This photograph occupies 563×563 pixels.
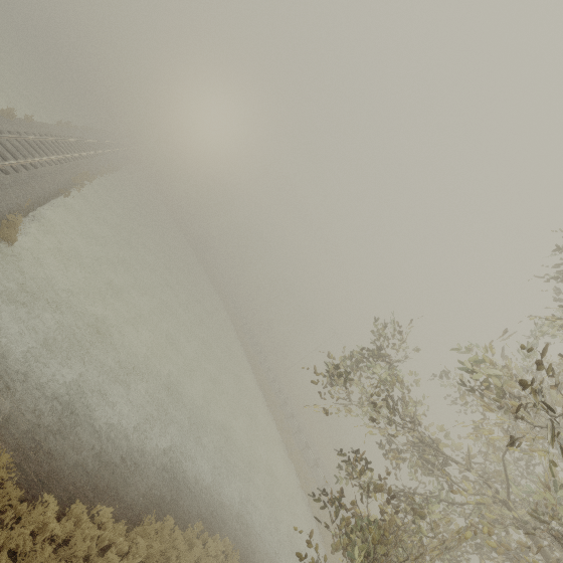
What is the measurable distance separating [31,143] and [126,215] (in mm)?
16102

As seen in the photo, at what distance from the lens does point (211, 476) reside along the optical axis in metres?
15.7

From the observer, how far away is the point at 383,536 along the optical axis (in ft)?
20.7

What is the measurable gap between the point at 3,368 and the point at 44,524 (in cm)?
450

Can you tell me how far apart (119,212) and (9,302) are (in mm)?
26067

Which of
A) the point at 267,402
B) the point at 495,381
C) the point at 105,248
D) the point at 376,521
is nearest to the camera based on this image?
the point at 495,381

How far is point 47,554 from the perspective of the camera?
22.0ft

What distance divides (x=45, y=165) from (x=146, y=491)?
20542 millimetres

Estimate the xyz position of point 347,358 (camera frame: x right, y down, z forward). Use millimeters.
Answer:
(2127, 2474, 10563)

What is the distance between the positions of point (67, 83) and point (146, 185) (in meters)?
26.0

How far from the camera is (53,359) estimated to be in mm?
11588

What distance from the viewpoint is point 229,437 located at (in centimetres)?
2091

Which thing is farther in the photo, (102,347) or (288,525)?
(288,525)

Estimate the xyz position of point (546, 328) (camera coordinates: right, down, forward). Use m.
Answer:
(4.16, 0.72, 5.09)

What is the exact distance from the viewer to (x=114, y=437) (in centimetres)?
1161

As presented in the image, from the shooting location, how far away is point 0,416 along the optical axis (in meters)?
8.44

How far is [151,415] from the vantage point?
14660mm

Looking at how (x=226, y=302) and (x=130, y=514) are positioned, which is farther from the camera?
(x=226, y=302)

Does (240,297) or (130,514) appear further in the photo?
(240,297)

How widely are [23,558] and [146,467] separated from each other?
548cm

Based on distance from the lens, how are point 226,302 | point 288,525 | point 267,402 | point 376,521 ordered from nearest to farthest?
1. point 376,521
2. point 288,525
3. point 267,402
4. point 226,302
